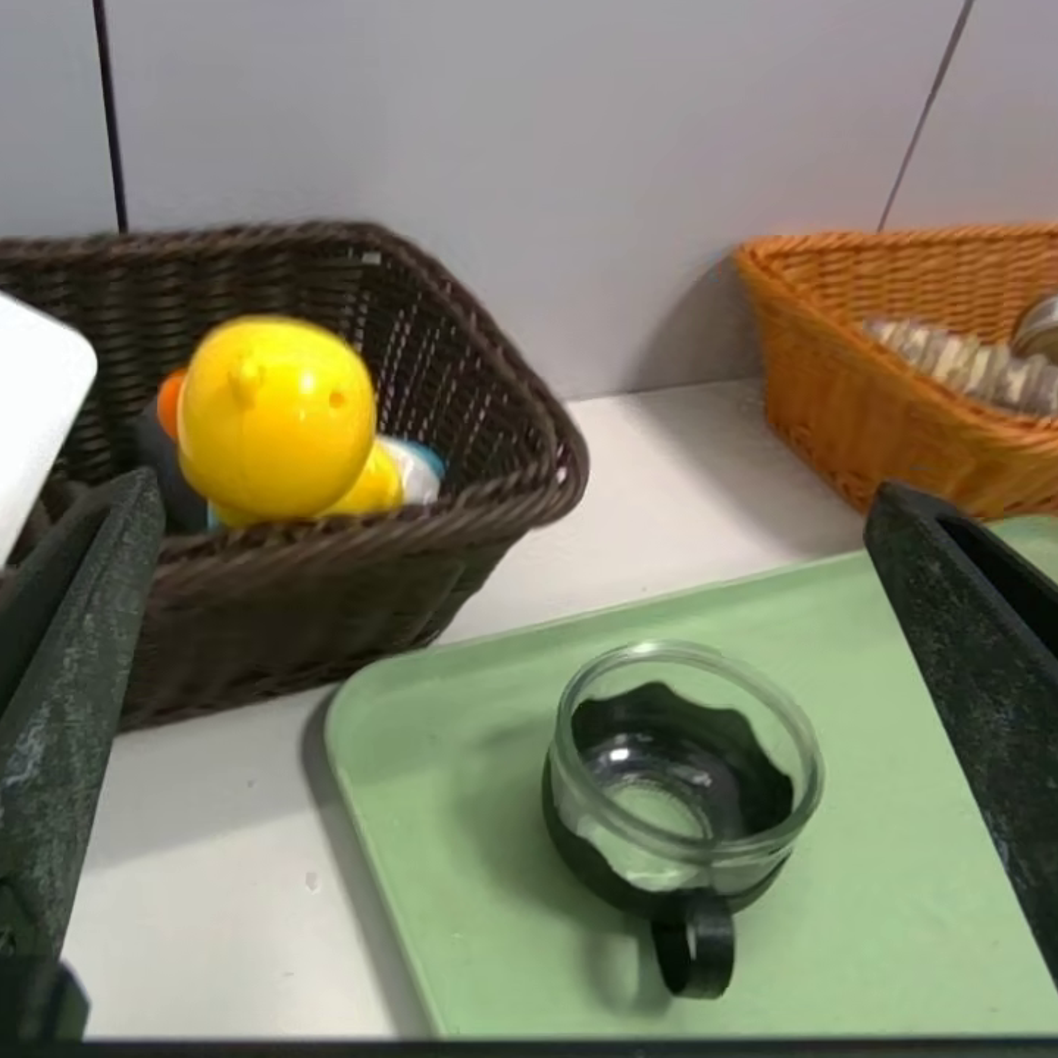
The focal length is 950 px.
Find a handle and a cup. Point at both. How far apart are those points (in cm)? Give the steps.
Handle: at (691, 935), depth ≈ 24.7 cm
Cup: at (684, 766), depth ≈ 31.3 cm
Difference in the image plane ≈ 3.2 cm
Depth difference = 31.3 - 24.7 = 6.6 cm
Total distance = √(difference in the image plane² + depth difference²) = √(3.2² + 6.6²) = 7.3 cm
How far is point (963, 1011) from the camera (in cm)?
26.9
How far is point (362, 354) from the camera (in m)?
0.419
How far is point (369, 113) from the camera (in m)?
0.390
